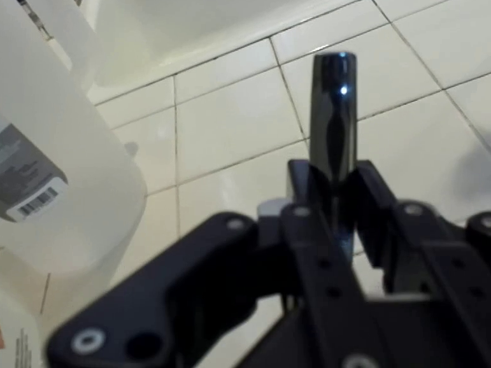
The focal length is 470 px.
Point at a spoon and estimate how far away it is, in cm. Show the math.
Position in the image: (333, 120)
Edges: (309, 156), (356, 157)
Apparent size = sqrt((356 - 309)^2 + (157 - 156)^2) = 47 px
Actual size: about 1.6 cm
Depth = focal length * actual size / apparent size = 470 * 1.6 / 47 = 16.0 cm
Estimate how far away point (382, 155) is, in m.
0.332
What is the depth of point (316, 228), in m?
0.119
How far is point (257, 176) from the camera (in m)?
0.362
